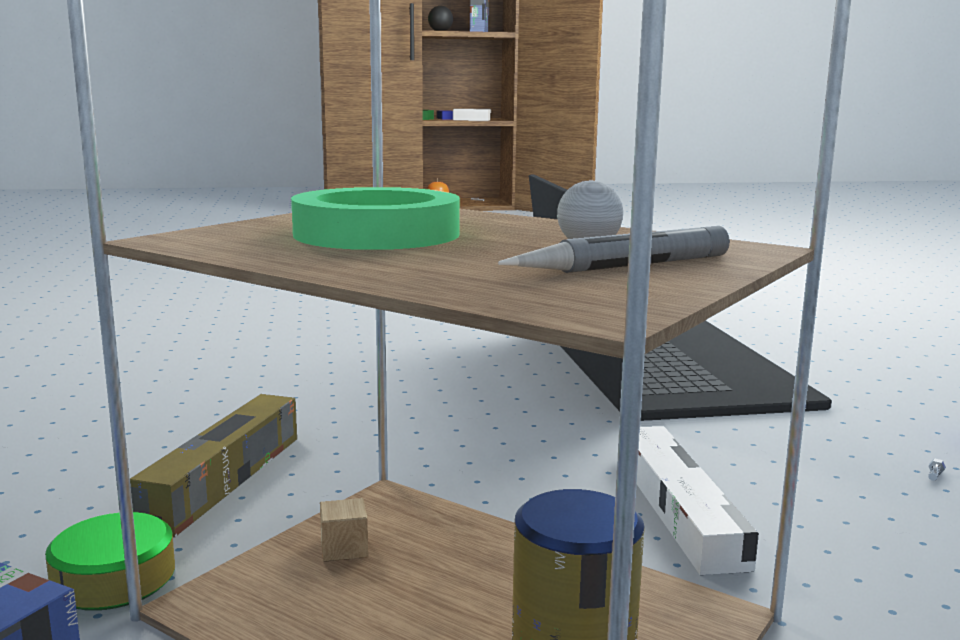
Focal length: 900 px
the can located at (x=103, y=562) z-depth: 0.61 metres.
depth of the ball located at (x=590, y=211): 0.52 metres.
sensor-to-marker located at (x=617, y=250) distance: 0.48 metres.
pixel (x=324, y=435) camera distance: 0.92 metres.
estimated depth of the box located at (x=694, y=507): 0.71 metres.
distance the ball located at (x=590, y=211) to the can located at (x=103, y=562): 0.40 metres.
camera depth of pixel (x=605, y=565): 0.48 metres.
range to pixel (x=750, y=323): 1.37 metres.
